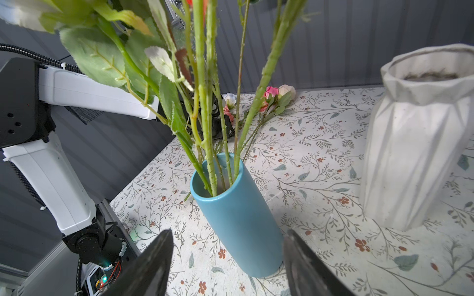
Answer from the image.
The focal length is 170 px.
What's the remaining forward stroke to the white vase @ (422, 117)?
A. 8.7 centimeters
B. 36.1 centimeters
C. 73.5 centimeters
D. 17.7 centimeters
A. 8.7 centimeters
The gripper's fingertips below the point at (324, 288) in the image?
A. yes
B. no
B. no
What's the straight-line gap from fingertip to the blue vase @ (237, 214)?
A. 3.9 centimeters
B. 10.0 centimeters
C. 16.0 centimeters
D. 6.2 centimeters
B. 10.0 centimeters
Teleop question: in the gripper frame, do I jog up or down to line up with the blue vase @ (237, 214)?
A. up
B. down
B. down
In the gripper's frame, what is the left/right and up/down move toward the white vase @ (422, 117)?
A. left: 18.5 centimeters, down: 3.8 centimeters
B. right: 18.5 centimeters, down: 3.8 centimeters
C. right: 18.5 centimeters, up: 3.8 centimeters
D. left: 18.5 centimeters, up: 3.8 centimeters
C. right: 18.5 centimeters, up: 3.8 centimeters
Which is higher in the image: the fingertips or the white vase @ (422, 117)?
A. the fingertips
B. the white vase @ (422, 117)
B. the white vase @ (422, 117)
